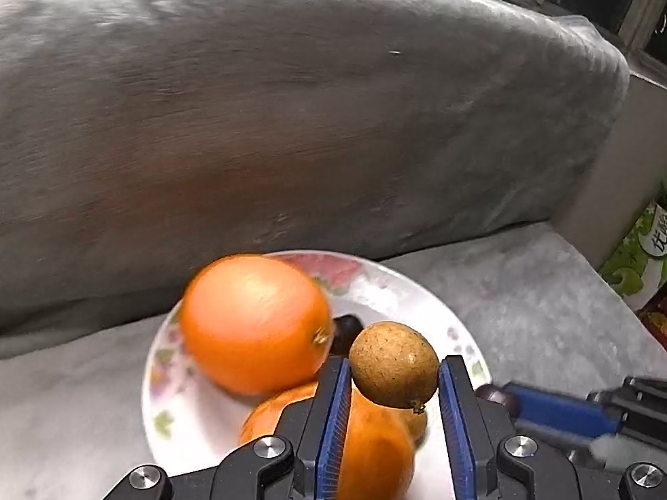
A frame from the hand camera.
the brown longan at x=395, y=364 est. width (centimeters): 2.5
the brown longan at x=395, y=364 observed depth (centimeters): 11.2
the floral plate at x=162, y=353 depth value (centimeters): 18.0
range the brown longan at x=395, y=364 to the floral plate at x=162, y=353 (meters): 0.134
